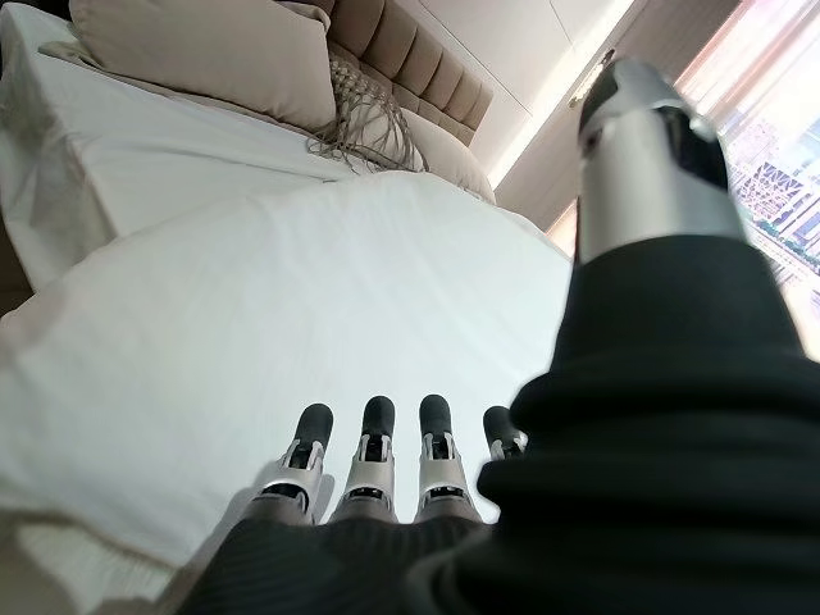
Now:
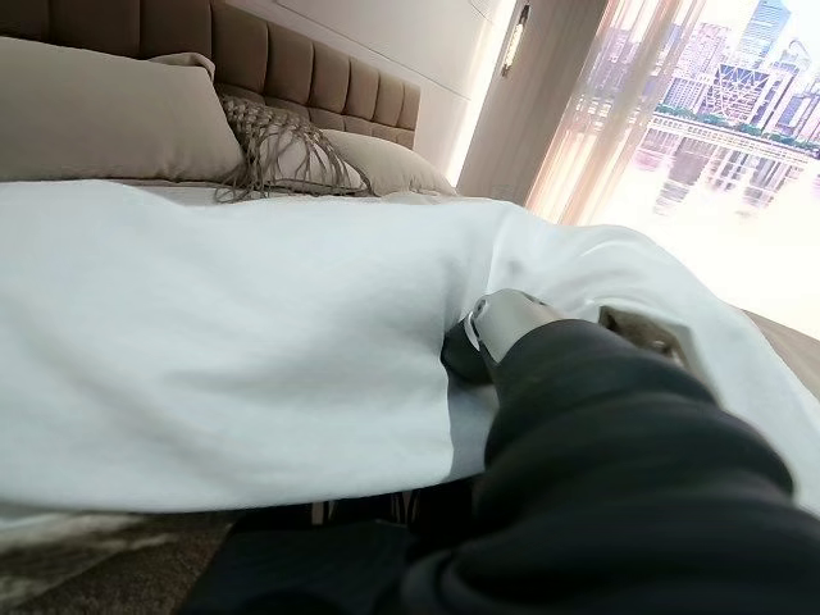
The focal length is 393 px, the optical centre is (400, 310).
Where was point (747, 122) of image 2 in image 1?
[769, 221]
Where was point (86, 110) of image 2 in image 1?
[231, 41]
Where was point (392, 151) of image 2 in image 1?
[453, 146]
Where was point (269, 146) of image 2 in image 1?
[360, 114]
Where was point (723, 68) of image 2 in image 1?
[766, 166]
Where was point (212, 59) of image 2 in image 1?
[330, 16]
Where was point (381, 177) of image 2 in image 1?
[438, 167]
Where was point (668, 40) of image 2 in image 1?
[726, 123]
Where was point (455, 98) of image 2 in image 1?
[521, 110]
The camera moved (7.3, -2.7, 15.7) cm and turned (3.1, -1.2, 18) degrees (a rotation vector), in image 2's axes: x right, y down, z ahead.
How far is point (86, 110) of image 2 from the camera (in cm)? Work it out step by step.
In image 1: (231, 41)
Lens distortion: small
With the camera's turn undone = (231, 41) rotated by (-3.1, 1.2, -18) degrees = (177, 134)
Parallax in x = 177 - 86 = 91 px
Pixels from centre = 177 - 400 = -223 px
Depth = (focal length × move right - pixels from centre × move ahead) / parallax = (393 × 7.3 - (-223) × 15.7) / 91 = (2868.9 - (-3501.1)) / 91 = 6370 / 91 = 70.0 cm
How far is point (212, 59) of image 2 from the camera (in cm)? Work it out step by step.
In image 1: (330, 16)
Lens distortion: small
With the camera's turn undone = (330, 16) rotated by (-3.1, 1.2, -18) degrees = (260, 82)
Parallax in x = 260 - 212 = 48 px
Pixels from centre = 260 - 400 = -140 px
Depth = (focal length × move right - pixels from centre × move ahead) / parallax = (393 × 7.3 - (-140) × 15.7) / 48 = (2868.9 - (-2198)) / 48 = 5066.9 / 48 = 105.6 cm
